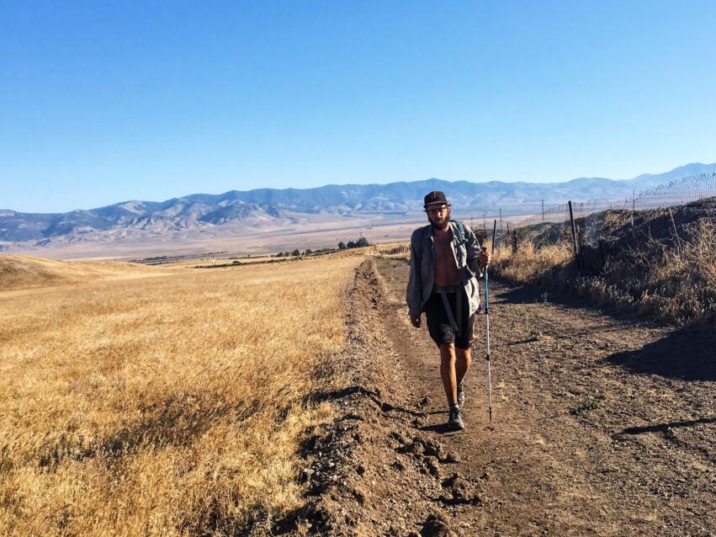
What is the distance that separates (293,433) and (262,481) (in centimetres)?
113

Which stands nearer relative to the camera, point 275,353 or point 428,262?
point 428,262

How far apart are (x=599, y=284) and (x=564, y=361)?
5.87 metres

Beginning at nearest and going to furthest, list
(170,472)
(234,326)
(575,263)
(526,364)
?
1. (170,472)
2. (526,364)
3. (234,326)
4. (575,263)

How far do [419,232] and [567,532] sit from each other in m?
3.36

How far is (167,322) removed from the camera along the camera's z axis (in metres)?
14.8

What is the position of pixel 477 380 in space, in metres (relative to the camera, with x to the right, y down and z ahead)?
(1.67, 1.57, 7.73)

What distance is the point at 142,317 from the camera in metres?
16.4

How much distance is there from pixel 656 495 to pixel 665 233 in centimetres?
1412

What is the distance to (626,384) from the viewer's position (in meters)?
6.87

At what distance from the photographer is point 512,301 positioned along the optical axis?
14906mm

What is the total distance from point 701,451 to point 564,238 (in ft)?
64.5

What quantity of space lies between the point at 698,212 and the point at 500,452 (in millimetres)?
15065

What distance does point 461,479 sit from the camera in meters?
4.66

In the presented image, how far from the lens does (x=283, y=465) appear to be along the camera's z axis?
182 inches

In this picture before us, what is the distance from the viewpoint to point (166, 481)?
424 centimetres

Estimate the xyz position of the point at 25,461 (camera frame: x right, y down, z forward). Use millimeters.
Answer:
(-2869, 1681, 5070)

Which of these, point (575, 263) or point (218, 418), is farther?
point (575, 263)

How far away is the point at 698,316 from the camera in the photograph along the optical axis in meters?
9.17

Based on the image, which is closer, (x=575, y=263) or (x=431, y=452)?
(x=431, y=452)

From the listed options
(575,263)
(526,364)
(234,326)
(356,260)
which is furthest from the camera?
(356,260)

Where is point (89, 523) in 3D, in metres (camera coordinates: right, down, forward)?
(-1.67, 1.60, 3.63)

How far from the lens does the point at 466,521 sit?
4.04m
